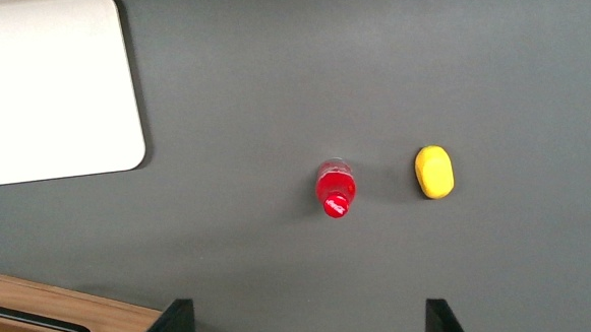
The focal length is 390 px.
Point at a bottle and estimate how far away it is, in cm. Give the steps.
Location: (336, 182)
Opposite edges: (315, 188), (355, 188)
Size in pixels = 355 − 315 = 40 px
True size ≈ 5.1 cm
Distance from the camera = focal length × true size / size in pixels = 390 × 5.1 / 40 = 49.7 cm
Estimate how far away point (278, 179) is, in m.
0.618
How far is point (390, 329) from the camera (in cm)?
66.7
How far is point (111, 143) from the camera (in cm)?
60.4
